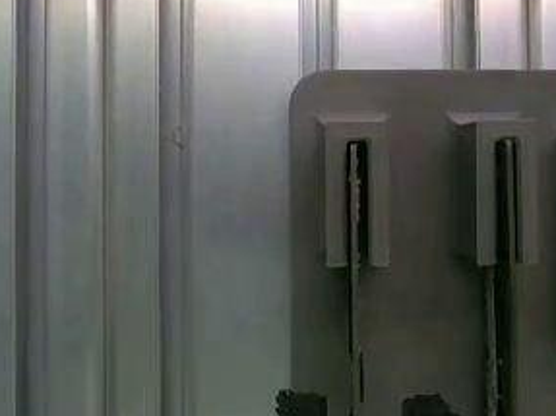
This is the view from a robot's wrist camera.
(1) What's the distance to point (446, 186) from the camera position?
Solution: The depth is 8.0 in.
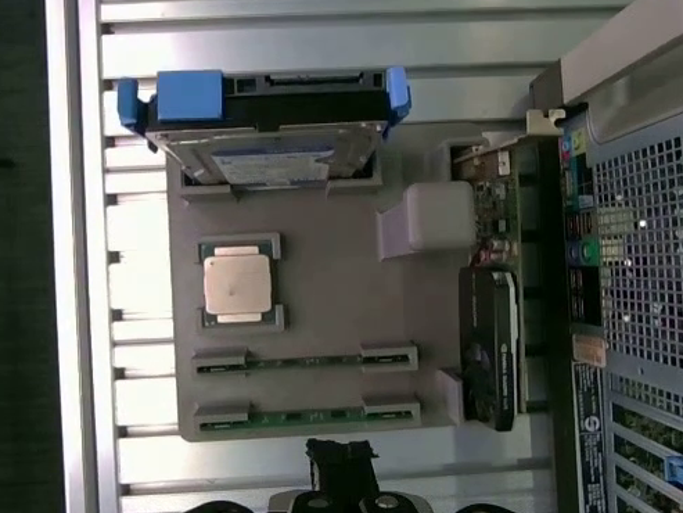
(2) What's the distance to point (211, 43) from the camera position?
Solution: The depth is 14.8 in.
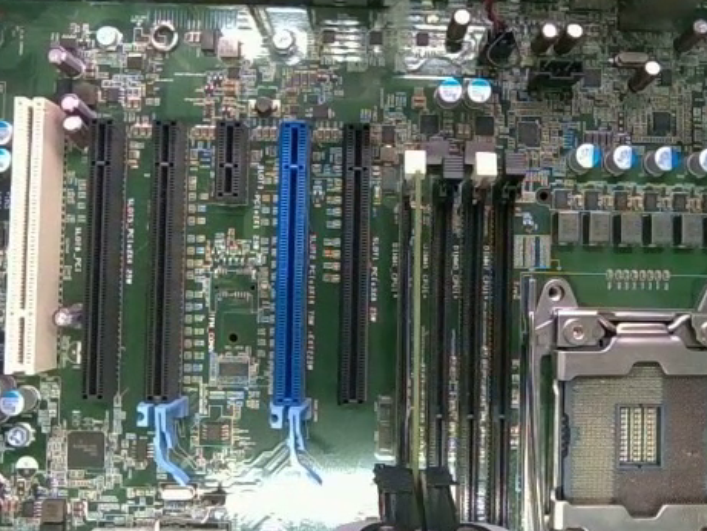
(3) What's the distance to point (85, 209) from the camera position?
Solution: The depth is 8.0 in.
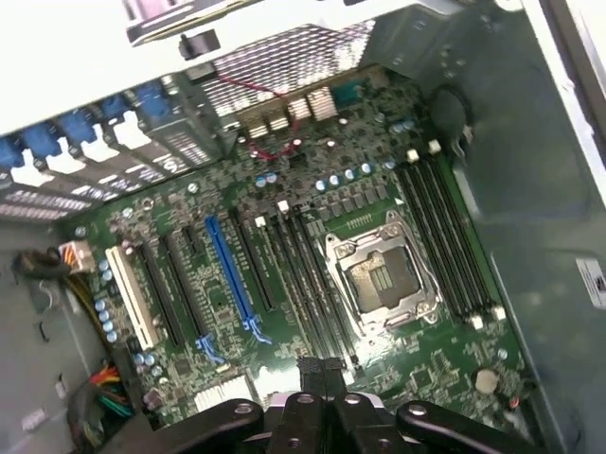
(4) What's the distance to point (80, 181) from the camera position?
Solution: The depth is 9.5 in.
